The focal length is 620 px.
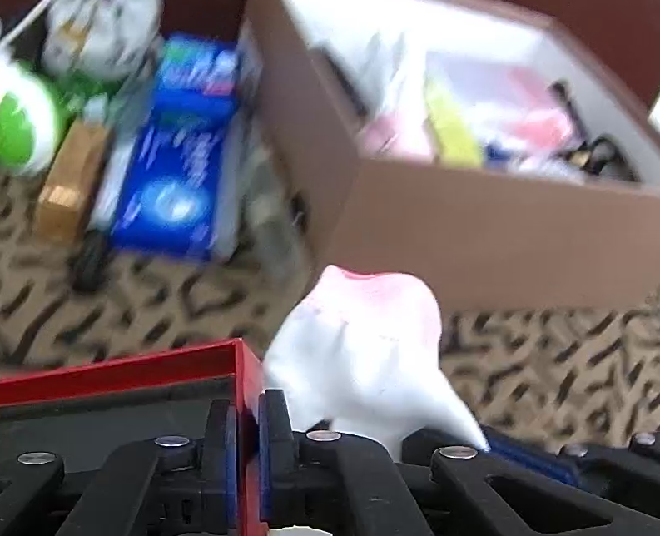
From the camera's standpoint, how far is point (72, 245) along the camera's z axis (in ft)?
1.066

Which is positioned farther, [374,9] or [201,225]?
[374,9]

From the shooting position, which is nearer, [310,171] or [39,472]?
[39,472]

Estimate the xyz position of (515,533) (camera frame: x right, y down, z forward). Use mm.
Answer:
(25, 34, 72)

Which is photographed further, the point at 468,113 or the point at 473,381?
the point at 468,113

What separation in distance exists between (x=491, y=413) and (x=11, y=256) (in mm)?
282

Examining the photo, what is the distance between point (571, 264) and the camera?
0.385 meters

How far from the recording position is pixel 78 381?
16.3 centimetres

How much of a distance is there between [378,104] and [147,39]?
164mm

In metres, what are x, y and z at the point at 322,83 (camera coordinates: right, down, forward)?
(-0.002, -0.096, 0.317)

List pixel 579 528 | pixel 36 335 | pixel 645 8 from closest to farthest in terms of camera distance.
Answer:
pixel 579 528 < pixel 36 335 < pixel 645 8

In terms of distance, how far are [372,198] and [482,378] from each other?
0.138 meters

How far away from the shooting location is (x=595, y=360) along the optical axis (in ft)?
1.333

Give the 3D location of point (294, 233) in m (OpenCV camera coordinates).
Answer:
(-0.018, -0.018, 0.322)

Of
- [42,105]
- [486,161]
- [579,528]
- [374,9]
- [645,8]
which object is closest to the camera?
[579,528]

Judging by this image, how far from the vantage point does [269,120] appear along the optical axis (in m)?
0.405

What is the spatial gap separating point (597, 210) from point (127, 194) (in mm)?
277

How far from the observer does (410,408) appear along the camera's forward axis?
183 mm

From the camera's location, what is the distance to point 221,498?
0.304ft

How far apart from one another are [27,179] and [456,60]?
314 millimetres

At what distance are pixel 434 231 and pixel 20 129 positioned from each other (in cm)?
24.4

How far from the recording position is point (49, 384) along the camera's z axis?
16.4 cm

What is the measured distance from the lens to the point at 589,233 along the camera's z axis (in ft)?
1.189
